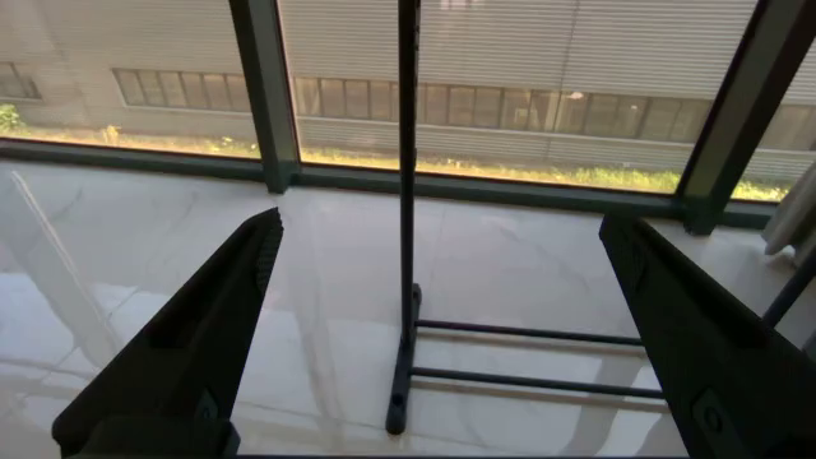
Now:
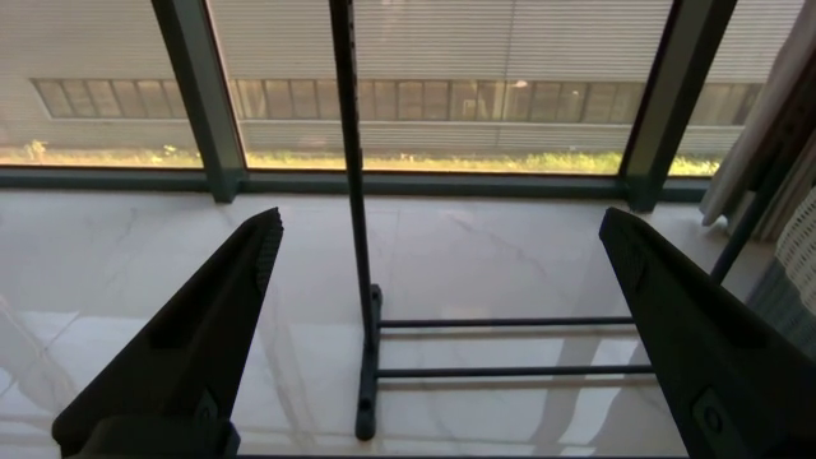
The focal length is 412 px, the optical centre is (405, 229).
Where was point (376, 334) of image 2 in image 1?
[413, 332]
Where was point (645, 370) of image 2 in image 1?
hidden
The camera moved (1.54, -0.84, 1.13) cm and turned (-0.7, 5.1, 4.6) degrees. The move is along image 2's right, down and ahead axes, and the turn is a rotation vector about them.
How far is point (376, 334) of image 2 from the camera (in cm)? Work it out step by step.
Match in image 1: (413, 332)
Lens distortion: small
Without the rotation = (413, 332) rotated by (0.7, -5.1, -4.6) degrees = (384, 327)
Disparity in x = 384 - 376 = 8 px, too small to triangulate
Depth by eye ≈ 86.6 cm
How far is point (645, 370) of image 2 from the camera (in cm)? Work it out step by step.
Match in image 1: hidden, so can't triangulate
Depth by eye ≈ 81.2 cm
